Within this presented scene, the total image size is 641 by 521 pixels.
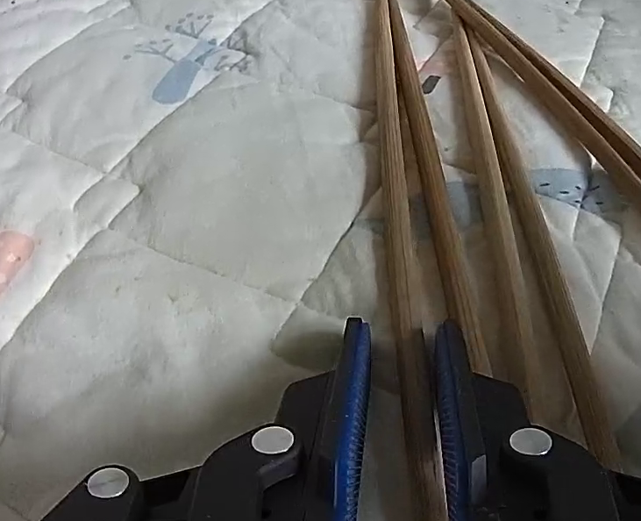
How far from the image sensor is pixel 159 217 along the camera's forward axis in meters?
0.150

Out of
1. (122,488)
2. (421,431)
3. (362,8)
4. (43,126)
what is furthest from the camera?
(362,8)

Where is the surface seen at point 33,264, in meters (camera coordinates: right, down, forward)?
(-0.082, 0.003, 0.138)

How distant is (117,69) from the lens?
19.0 centimetres

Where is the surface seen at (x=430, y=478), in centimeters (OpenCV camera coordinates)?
(2.2, 4.8, 10.9)

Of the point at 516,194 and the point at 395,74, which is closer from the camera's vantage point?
the point at 516,194

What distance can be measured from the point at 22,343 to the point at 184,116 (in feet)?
0.303

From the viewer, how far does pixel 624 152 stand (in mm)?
166

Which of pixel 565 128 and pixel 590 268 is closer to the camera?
pixel 590 268

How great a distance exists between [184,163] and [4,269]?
0.212ft

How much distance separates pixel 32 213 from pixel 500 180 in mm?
144

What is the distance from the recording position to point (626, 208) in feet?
0.521

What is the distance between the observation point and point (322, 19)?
217 mm

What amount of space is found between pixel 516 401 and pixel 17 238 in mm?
138

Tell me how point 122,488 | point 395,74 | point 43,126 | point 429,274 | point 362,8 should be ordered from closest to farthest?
point 122,488
point 429,274
point 43,126
point 395,74
point 362,8

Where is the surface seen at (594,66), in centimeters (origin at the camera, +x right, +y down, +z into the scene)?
(12.2, -8.6, 20.9)

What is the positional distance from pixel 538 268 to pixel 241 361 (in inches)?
3.29

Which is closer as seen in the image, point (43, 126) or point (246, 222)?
point (246, 222)

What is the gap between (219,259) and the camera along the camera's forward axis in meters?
0.143

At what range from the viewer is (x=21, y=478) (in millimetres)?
105

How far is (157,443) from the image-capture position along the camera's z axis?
0.372 ft

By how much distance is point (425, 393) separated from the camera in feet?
0.396

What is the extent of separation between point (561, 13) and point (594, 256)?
15.9cm
